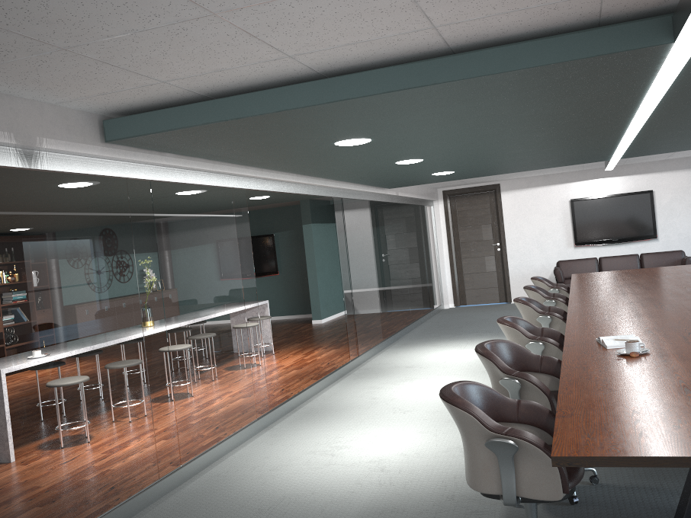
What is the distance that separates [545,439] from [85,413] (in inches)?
89.1

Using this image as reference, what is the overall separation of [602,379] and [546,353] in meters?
1.53

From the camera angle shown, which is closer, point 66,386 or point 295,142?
point 66,386

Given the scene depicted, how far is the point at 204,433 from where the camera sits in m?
4.50

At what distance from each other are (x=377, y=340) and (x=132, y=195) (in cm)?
483

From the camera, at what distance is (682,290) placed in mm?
5387

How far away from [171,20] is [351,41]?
770 mm

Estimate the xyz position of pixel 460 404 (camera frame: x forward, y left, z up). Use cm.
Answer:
(246, -42, -53)

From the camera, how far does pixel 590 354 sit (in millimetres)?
3250

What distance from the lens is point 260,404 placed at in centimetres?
530

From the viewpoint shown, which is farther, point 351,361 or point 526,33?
point 351,361

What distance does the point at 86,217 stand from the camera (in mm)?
3616

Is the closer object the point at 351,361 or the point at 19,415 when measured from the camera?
the point at 19,415

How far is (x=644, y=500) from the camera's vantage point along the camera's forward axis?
3.20 metres

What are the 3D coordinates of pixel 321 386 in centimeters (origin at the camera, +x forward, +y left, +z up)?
(643, 23, -121)

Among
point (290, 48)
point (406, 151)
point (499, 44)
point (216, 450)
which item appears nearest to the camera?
point (290, 48)

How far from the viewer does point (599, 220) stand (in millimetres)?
11330

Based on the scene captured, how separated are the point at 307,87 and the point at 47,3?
53.5 inches

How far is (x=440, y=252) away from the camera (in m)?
12.2

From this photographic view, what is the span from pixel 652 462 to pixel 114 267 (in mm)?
2941

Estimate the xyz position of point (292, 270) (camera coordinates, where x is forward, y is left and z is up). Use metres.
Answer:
(13.35, 1.04, -0.23)

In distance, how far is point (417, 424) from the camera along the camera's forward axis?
4.92 meters

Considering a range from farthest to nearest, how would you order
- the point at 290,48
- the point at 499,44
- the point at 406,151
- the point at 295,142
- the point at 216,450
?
1. the point at 406,151
2. the point at 216,450
3. the point at 295,142
4. the point at 499,44
5. the point at 290,48
